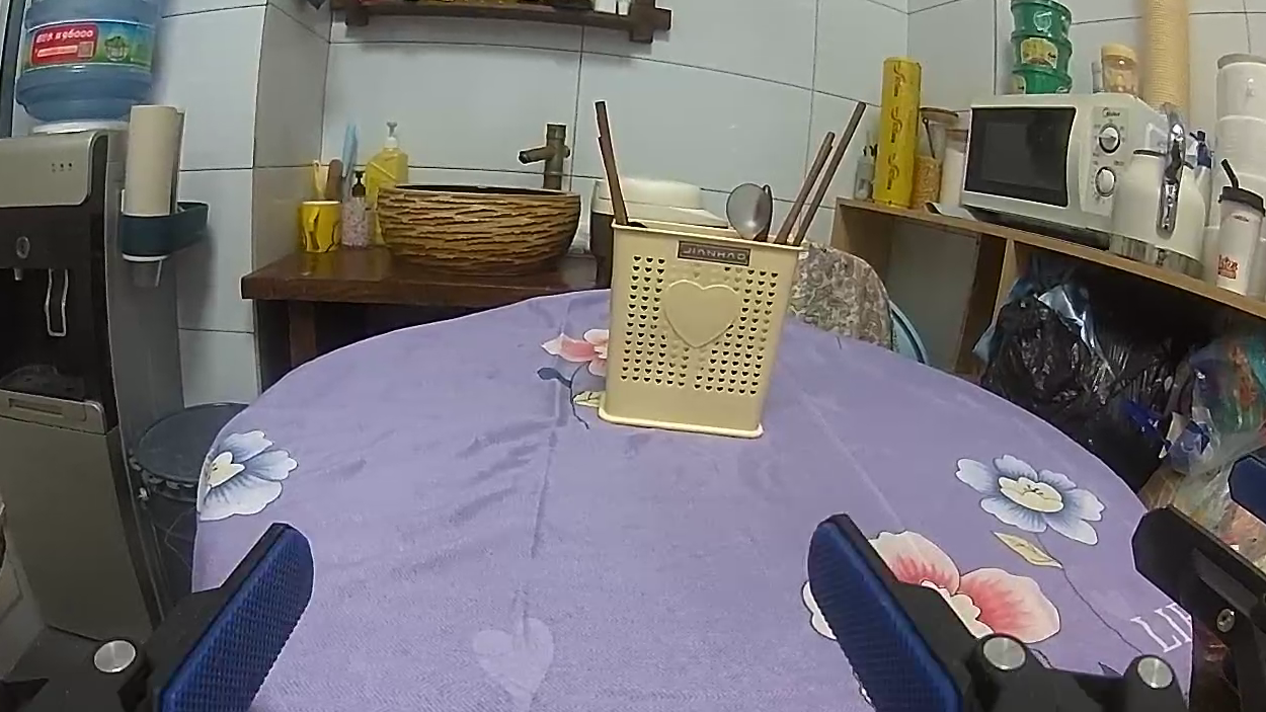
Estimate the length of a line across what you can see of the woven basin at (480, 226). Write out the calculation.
True span ≈ 34.9 cm
Edges: (377, 225), (573, 235)
Span in pixels = √((573 − 377)² + (235 − 225)²) = 196 px
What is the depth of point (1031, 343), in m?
0.75
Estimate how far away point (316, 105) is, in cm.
124.8
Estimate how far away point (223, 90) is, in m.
0.91
